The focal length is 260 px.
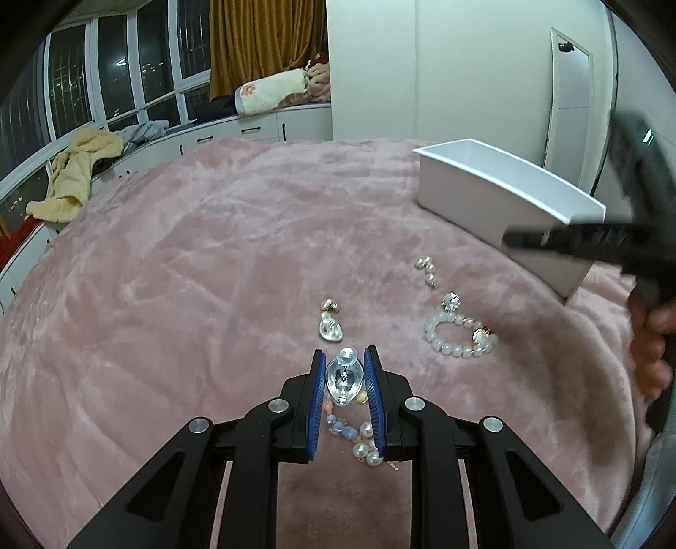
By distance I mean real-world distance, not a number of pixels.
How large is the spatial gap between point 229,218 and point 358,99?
983 millimetres

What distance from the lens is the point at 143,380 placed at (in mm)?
178

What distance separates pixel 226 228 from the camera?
0.333 meters

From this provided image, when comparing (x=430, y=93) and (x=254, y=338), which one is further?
(x=430, y=93)

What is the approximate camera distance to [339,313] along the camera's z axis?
250 millimetres

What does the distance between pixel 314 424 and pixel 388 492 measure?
0.129m

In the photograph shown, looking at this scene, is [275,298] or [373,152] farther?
[373,152]

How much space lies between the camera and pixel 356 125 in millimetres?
1027

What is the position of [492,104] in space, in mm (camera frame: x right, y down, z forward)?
(770, -949, 894)

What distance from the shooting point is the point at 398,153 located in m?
0.533

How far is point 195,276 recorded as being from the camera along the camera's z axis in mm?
267

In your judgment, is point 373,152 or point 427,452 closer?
point 427,452

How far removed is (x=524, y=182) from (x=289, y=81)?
1.395m

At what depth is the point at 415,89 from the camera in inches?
35.95

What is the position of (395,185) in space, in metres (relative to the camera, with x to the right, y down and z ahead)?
(0.099, -0.192, 0.435)

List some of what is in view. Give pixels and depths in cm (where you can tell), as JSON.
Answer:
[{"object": "silver drop earring", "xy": [343, 380], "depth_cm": 11.2}, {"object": "pink blanket", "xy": [211, 274], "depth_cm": 27.3}, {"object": "yellow towel", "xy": [72, 181]}, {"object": "colourful bead bracelet", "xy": [350, 430]}, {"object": "white bead bracelet", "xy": [458, 333]}]

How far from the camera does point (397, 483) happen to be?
0.144 meters

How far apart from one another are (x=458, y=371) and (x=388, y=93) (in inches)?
46.57
